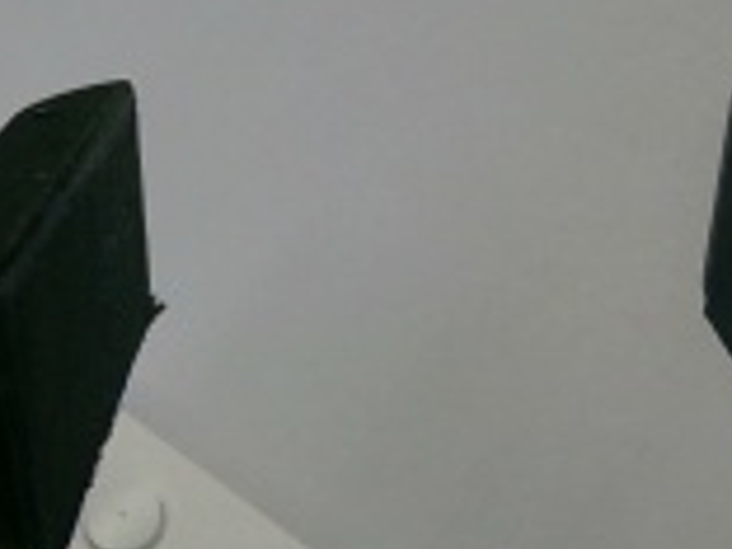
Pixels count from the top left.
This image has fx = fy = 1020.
Operator: Check the photo: how much farther is the point at column 635, row 161 than the point at column 527, row 513?
[A] 7 centimeters [B] 14 centimeters
Robot: A
Operator: Can you tell if the point at column 133, row 438 is more than 40 centimeters away from the camera?
[A] Yes [B] No
Robot: B
Operator: What's the camera depth reading for the point at column 326, row 283?
[A] 54 centimeters [B] 27 centimeters [C] 218 centimeters [D] 108 centimeters
Robot: B
Operator: Of the point at column 471, row 293 and the point at column 171, row 546, is the latter farther from the camera?
[A] Yes [B] No
Robot: B
